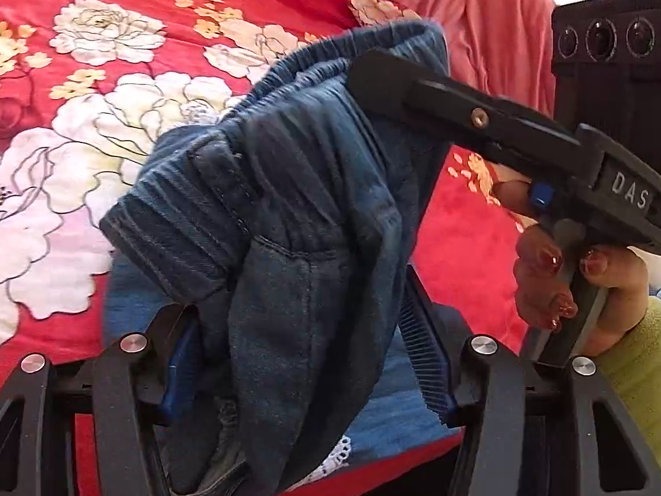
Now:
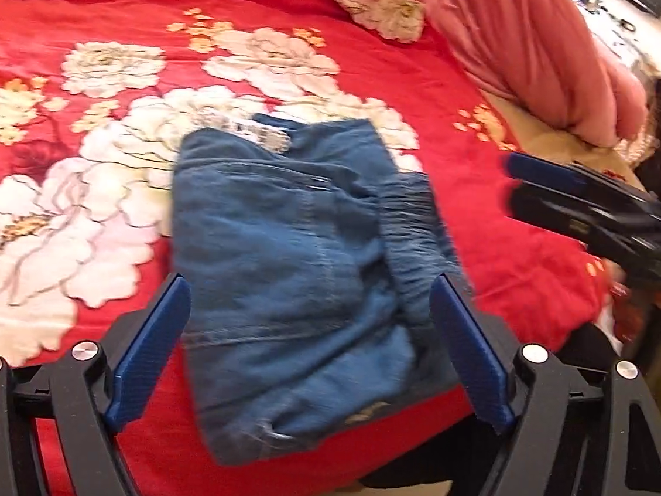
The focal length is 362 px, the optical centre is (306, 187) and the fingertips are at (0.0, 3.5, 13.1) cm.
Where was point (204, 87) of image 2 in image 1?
[201, 76]
